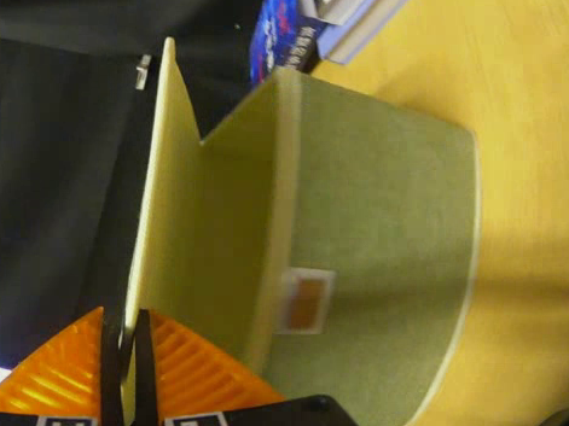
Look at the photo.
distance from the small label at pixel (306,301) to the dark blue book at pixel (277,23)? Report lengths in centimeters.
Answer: 45.9 centimetres.
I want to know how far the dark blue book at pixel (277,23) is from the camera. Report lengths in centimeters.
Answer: 49.7 centimetres.
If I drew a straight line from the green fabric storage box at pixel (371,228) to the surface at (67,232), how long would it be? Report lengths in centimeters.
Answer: 99.3 centimetres.
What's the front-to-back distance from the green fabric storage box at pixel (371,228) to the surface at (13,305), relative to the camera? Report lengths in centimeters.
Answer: 70.7 centimetres.
